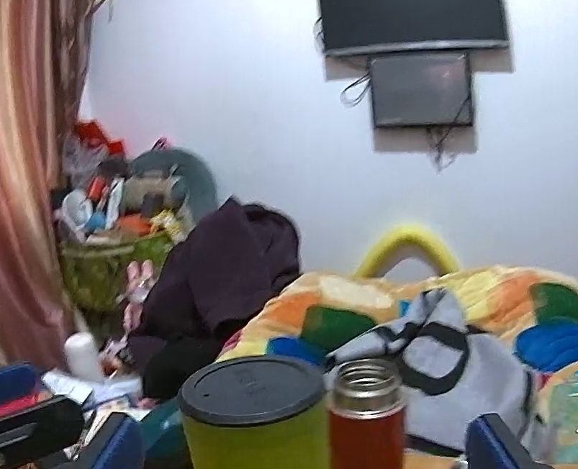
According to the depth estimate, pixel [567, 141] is 5.0 feet from the camera.
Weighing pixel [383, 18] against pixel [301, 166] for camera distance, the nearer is pixel [383, 18].
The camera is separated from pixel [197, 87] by 6.8 feet.
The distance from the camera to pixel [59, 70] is 6.7 feet.
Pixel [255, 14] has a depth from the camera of 6.2 feet.
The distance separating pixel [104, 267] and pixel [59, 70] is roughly 3.7 feet.
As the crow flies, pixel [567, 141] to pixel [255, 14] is 4.7 feet.
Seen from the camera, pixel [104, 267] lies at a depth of 6.1 feet.
